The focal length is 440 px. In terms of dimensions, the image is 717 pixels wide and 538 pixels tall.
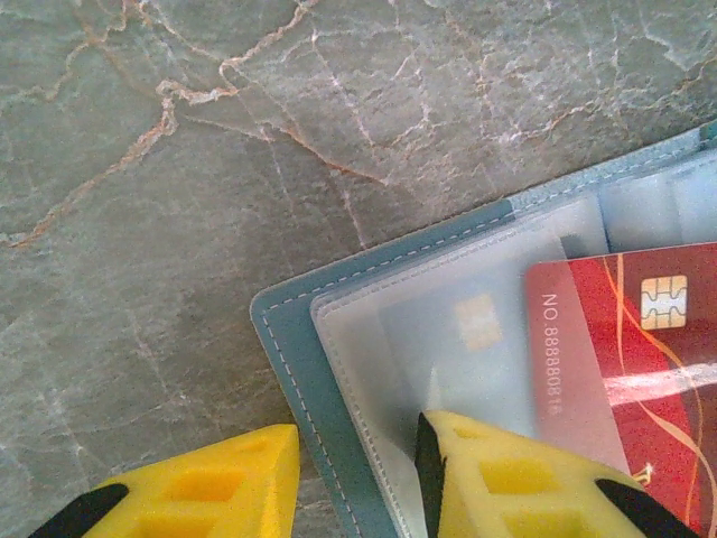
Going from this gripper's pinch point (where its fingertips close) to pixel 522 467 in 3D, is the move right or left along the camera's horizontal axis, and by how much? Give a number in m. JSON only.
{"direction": "right", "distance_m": 0.026}

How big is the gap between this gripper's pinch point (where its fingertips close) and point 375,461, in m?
0.010

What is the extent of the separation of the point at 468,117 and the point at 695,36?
0.051 meters

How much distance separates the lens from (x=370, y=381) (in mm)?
93

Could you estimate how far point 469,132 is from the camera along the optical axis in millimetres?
90

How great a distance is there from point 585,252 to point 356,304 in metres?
0.049

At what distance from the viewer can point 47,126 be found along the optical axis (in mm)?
81

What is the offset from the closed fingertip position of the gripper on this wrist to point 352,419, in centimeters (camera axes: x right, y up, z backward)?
(-0.1, 0.2, -0.2)

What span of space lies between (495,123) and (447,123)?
1.0cm

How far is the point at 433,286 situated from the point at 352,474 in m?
0.047

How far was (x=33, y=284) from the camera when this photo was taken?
0.283 ft

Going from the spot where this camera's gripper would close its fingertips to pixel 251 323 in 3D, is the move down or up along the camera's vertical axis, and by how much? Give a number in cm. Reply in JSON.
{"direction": "up", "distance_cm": 2.3}

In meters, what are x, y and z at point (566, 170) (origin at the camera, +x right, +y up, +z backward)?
(0.046, 0.021, -0.094)

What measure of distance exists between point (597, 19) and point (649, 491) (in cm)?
10.3

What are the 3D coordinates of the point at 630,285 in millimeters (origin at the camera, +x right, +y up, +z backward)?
(56, -3, -88)

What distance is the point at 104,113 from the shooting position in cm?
8.2

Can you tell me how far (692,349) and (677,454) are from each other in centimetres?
2.6

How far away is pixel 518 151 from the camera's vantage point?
92 mm

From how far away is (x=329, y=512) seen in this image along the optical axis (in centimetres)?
10.4

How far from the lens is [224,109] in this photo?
0.276 feet

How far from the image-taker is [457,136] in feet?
0.295

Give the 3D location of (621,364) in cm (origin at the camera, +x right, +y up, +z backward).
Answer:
(5.6, -2.0, -9.2)
